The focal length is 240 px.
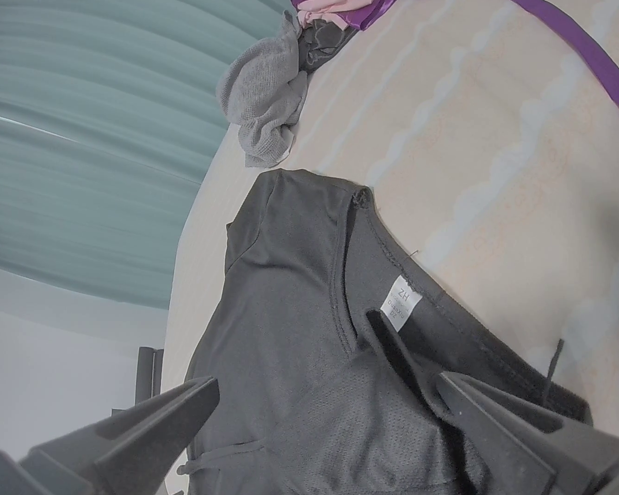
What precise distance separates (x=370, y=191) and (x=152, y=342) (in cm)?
273.5

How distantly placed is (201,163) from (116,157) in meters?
0.60

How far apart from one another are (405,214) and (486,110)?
82 mm

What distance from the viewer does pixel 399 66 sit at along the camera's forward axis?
18.3cm

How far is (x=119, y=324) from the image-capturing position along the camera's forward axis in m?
2.00

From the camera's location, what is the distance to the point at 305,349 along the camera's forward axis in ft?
0.58

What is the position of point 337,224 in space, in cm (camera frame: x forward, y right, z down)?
(18.1, 2.2, -1.7)

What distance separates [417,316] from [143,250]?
2.31m

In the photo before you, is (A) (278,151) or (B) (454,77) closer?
(B) (454,77)

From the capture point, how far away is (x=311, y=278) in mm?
191

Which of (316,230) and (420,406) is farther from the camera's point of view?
(316,230)

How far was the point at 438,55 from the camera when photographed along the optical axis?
14.7cm

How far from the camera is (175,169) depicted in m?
1.50

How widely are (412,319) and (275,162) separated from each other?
0.935ft

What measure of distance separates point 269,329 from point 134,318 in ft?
8.83

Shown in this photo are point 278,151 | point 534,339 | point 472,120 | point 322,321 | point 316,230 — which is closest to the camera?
point 534,339

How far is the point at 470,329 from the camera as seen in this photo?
89mm

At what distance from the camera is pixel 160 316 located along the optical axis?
233.9 cm

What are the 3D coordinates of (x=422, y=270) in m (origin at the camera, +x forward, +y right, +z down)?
(0.117, 0.059, 0.012)

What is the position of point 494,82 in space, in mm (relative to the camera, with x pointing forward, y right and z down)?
(106, 111, -104)

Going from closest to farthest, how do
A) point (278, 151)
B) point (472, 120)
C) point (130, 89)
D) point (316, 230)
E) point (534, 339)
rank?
1. point (534, 339)
2. point (472, 120)
3. point (316, 230)
4. point (278, 151)
5. point (130, 89)

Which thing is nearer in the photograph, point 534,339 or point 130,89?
point 534,339

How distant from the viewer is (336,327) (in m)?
0.16
